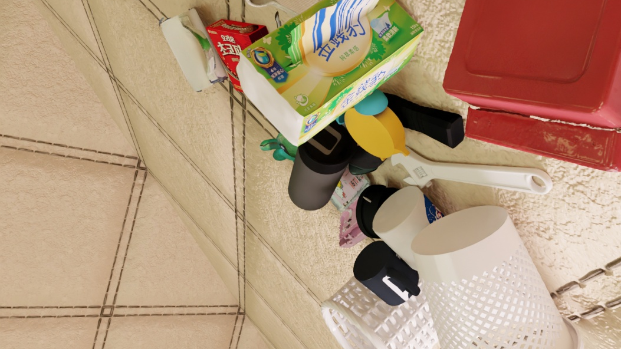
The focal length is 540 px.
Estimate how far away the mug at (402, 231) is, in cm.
82.3
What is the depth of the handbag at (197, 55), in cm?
101.4
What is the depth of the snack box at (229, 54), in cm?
97.3
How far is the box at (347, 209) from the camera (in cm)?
100.7
